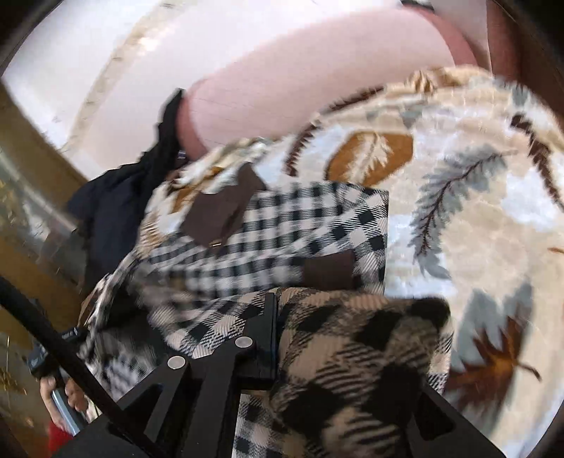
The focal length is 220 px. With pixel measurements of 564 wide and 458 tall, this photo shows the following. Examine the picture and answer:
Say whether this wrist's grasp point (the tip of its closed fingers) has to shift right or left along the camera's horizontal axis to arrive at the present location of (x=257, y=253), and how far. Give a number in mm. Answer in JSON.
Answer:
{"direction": "left", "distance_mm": 27}

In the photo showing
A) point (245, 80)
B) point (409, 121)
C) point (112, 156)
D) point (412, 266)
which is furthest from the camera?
point (112, 156)

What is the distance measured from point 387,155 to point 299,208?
14.2 centimetres

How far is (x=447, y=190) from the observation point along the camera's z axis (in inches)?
6.91

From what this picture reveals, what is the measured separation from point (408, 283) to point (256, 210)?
0.668ft

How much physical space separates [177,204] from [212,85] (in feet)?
1.036

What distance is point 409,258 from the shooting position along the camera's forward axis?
0.567 ft

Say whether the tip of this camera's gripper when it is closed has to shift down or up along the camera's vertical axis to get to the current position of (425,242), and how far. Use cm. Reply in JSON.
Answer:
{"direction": "up", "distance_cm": 3.6}

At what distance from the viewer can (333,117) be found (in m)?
0.352

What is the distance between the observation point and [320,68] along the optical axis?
326 mm

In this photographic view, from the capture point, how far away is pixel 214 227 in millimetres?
318

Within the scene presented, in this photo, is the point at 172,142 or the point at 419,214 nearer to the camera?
the point at 419,214

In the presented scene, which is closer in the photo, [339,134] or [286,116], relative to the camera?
[339,134]

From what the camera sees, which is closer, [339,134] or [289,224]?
[289,224]

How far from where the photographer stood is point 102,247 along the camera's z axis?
44.4 cm

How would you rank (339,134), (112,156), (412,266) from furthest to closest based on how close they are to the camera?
(112,156) > (339,134) > (412,266)

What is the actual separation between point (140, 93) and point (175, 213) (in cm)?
63.1

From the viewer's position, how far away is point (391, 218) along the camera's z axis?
0.204 m

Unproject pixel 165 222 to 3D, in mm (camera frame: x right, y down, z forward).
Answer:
(-265, -46, 455)

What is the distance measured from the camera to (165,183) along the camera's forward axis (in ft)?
1.632

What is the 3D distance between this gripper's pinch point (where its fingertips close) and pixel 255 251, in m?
0.134

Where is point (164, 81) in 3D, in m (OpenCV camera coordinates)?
(-0.426, -0.603, 0.556)

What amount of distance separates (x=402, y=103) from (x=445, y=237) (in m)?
0.259

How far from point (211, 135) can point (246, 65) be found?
0.196 m

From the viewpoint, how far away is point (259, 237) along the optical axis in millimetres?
268

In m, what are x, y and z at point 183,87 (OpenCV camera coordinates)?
(-0.350, -0.569, 0.587)

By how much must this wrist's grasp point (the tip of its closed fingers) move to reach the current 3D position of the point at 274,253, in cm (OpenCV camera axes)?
(-0.6, -2.4, 11.2)
